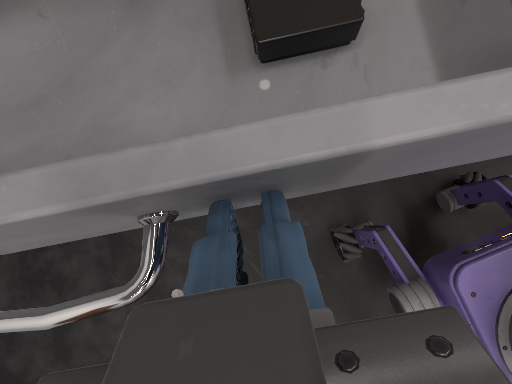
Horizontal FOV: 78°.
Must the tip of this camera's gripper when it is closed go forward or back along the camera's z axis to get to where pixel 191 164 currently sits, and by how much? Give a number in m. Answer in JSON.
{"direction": "back", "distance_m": 0.054}

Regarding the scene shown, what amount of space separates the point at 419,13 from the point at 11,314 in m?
0.306

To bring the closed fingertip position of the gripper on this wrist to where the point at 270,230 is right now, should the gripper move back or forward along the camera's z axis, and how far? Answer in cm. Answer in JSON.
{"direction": "back", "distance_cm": 3.6}

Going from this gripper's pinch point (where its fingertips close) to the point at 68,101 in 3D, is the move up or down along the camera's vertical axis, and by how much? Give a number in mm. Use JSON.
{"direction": "up", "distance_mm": 79}

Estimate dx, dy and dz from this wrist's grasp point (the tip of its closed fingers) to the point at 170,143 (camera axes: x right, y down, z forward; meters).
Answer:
(-0.026, -0.029, -0.053)

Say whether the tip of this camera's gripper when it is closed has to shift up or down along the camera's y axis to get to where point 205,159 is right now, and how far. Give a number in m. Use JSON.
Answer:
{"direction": "up", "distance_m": 0.024}

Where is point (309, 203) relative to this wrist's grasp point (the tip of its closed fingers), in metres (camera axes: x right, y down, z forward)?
(0.160, 0.020, 0.773)

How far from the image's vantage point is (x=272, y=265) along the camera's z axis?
0.344 feet

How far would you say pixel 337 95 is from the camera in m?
0.216

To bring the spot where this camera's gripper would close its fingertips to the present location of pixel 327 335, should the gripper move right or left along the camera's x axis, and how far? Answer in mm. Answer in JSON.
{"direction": "right", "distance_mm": 18}

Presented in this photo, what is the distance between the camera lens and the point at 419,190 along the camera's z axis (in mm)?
912

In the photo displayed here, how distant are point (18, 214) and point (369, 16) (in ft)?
0.774

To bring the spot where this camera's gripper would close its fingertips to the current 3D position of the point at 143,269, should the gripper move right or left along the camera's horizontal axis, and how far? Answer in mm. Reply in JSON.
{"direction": "left", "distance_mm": 53}

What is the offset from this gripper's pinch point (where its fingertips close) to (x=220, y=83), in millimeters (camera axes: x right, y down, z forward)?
(-23, -90, 66)

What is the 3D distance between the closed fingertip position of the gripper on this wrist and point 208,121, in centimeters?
9.4

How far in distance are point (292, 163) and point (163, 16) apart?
195mm

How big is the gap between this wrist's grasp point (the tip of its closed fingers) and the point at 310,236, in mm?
787

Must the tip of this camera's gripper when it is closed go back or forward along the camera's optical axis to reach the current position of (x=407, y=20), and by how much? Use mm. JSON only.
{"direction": "forward", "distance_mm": 61}

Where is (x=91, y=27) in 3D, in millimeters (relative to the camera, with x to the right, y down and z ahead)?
(-123, -123, 236)

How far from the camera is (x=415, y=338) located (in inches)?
2.48
